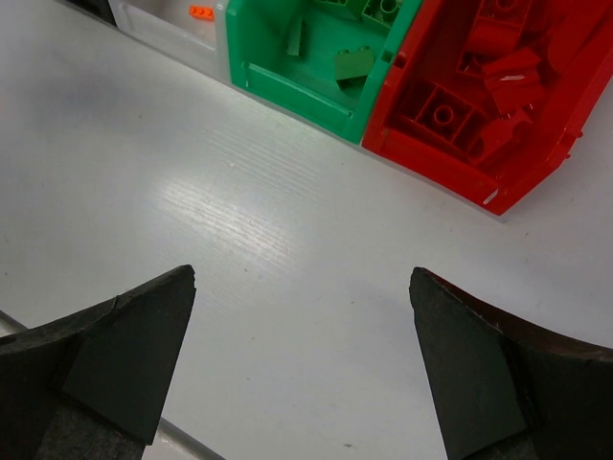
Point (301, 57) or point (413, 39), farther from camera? point (301, 57)
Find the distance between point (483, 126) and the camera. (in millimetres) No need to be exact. 275
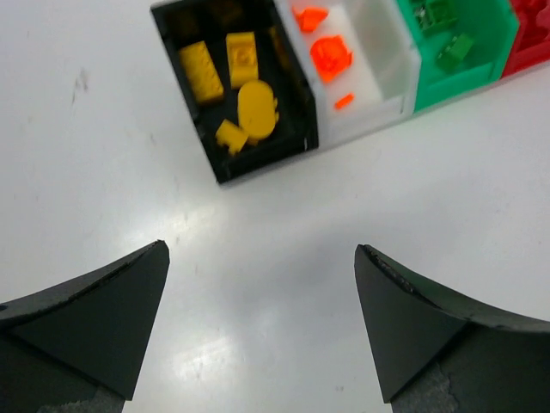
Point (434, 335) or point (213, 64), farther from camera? point (213, 64)
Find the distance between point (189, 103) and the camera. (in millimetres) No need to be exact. 317
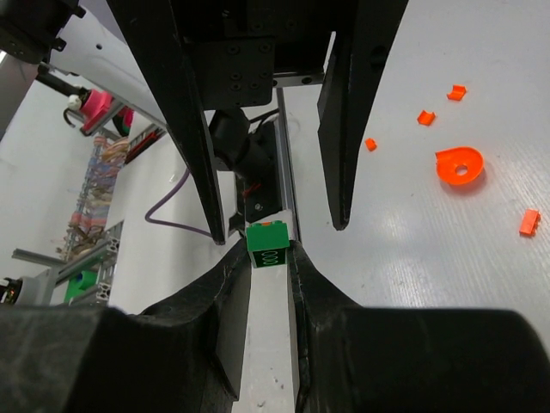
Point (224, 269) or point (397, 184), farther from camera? point (397, 184)
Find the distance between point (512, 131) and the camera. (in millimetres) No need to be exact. 368
